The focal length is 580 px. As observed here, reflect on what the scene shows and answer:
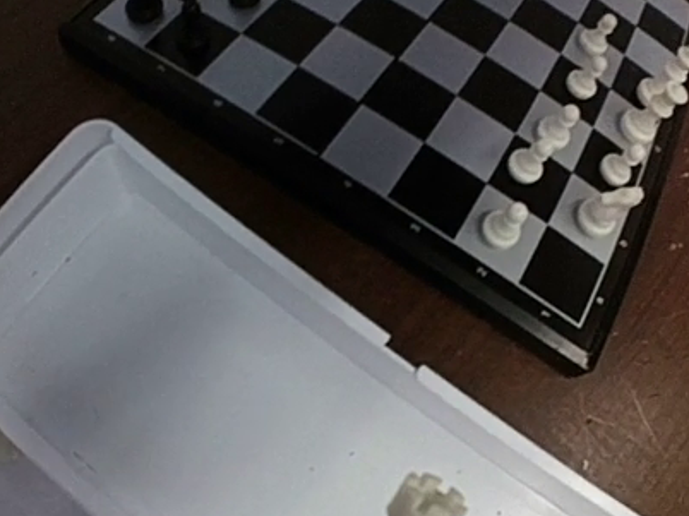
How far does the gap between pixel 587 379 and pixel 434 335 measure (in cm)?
7.2

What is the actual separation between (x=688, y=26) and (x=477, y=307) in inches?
9.66

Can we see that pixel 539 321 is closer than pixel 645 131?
Yes

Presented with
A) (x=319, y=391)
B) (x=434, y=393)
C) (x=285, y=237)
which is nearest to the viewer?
(x=434, y=393)

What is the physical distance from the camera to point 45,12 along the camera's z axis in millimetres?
254

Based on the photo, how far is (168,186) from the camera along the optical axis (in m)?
0.190

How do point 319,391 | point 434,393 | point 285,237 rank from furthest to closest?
point 285,237 > point 319,391 > point 434,393

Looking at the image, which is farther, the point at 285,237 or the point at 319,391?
the point at 285,237

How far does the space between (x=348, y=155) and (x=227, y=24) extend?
3.39 inches

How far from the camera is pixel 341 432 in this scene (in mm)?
207

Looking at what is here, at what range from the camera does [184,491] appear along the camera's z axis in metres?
0.192

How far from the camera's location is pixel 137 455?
194 mm

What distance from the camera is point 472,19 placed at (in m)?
0.267

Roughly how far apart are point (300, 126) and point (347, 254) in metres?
0.056

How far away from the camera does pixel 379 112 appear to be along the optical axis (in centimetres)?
24.0

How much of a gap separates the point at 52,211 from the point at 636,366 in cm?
25.1

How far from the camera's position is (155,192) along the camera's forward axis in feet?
0.675

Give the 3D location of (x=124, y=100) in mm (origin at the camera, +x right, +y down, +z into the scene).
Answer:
(-101, -72, 244)

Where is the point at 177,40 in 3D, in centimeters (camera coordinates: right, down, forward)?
(-7.4, -9.6, 23.5)

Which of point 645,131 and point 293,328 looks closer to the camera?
point 293,328

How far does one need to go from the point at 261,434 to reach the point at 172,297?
62 millimetres

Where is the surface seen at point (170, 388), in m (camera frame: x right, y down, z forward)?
(-0.065, 0.048, 0.204)

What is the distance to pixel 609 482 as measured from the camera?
0.218 meters
